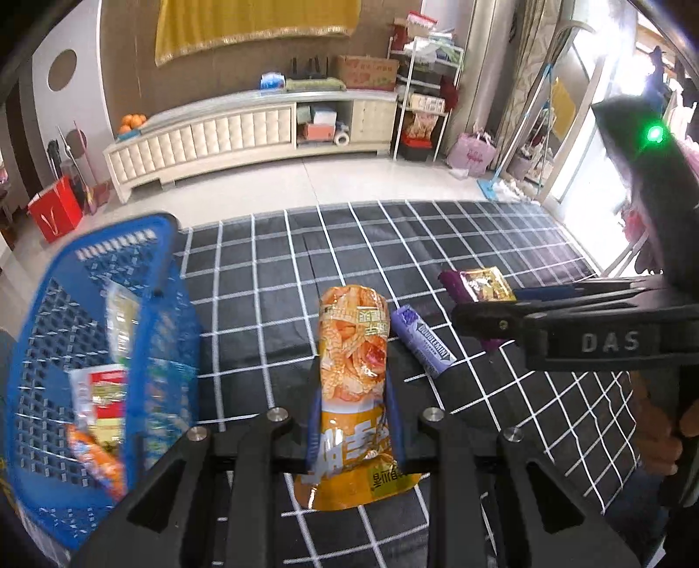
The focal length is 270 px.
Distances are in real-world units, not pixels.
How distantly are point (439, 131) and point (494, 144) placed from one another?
0.458m

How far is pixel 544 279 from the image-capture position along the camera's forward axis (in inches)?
14.15

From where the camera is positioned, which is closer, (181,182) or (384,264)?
(384,264)

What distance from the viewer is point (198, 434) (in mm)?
62

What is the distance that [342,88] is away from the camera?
3.752ft

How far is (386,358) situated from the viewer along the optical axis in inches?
4.61

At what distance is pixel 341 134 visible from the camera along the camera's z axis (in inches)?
53.82

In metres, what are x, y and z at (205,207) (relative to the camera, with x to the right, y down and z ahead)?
(-0.716, -0.412, 1.101)

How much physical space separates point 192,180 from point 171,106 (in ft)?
1.982

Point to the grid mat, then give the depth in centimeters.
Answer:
[271,279], 31.0 centimeters

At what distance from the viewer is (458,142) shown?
1.446 metres

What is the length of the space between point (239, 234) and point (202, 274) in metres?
0.084

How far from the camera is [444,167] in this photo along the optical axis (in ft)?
5.166

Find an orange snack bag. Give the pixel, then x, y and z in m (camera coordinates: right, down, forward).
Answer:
[354,354], at (0.000, 0.024, 0.103)

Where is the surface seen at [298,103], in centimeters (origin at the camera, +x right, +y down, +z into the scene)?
(-30.1, -103.4, 117.2)

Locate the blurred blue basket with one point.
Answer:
(39, 315)

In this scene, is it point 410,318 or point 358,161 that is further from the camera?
point 358,161

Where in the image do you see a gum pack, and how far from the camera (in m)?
[421,341], 0.254 m

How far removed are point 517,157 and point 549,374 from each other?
79.80 inches

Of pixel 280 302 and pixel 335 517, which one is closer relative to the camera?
pixel 335 517

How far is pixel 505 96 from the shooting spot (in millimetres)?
1263
